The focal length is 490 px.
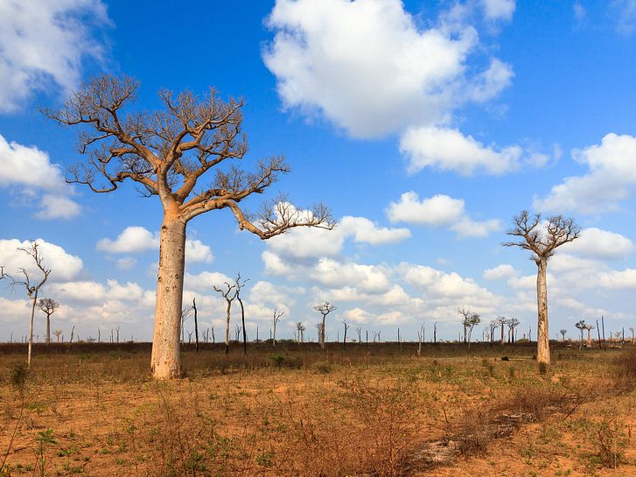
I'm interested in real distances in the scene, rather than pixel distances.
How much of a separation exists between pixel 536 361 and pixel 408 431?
2689cm

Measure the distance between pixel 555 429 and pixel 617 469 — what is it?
262cm

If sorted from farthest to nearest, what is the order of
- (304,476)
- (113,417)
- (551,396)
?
(551,396) > (113,417) > (304,476)

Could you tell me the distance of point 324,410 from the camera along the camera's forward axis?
1083cm

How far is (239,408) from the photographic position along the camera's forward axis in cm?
1100

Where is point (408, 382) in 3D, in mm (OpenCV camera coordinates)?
(2923, 4632, 15784)

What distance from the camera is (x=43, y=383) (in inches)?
584

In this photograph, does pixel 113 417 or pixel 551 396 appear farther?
pixel 551 396

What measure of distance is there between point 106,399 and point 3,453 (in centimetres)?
521

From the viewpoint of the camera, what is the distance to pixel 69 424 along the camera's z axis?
30.0 feet

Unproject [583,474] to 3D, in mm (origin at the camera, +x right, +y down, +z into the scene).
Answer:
(3923, 3483, 7198)

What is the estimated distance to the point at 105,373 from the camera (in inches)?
700

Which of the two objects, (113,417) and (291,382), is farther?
(291,382)

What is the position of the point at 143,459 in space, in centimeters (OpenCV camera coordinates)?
(-244, 307, 694)

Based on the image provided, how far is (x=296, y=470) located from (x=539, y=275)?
2385 centimetres

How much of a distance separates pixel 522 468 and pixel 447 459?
1114 mm

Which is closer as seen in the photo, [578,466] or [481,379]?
[578,466]

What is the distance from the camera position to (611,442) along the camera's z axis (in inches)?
313

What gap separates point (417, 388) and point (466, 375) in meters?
5.03

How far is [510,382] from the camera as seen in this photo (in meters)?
17.1

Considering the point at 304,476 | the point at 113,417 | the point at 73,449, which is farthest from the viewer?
the point at 113,417

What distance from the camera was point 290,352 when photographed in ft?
131

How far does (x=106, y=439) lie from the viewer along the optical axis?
812 centimetres
